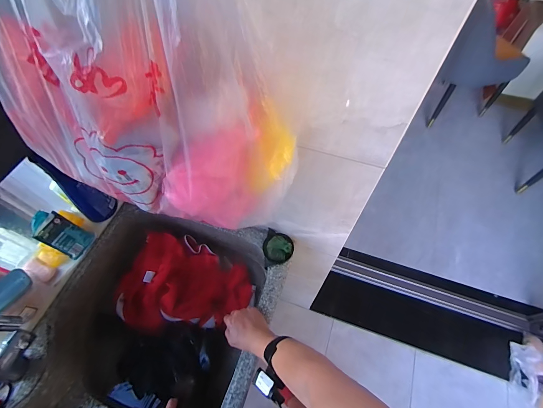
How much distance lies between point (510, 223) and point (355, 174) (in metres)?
1.856

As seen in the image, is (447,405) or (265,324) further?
(447,405)

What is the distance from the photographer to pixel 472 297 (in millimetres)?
1512

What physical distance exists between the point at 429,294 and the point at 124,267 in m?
1.564

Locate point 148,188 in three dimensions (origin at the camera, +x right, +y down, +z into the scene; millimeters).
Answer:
(-147, -18, 335)

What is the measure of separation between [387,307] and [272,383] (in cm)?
110.9

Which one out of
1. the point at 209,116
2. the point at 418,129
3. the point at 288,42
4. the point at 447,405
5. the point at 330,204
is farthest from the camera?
the point at 418,129

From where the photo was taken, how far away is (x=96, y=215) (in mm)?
767

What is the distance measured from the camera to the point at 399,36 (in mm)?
279

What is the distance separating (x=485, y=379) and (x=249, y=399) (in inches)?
43.03

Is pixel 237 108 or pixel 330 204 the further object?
pixel 330 204

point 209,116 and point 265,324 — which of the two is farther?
point 265,324

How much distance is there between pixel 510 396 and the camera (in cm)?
125.7

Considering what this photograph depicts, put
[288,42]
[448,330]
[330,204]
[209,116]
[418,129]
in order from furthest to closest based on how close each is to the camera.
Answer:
1. [418,129]
2. [448,330]
3. [330,204]
4. [288,42]
5. [209,116]

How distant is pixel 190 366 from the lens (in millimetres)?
709

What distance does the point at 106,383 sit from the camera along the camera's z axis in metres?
0.718

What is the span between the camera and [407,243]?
162.3cm

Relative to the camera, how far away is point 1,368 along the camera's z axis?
23.02 inches

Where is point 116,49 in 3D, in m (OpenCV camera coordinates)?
(-0.118, -0.117, 0.214)

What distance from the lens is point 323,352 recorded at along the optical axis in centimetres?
138.2

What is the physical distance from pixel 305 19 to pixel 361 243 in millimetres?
1523

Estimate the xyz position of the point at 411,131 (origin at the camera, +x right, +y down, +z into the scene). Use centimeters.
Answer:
(103.4, -53.8, 206.8)

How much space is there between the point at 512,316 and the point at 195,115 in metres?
1.851
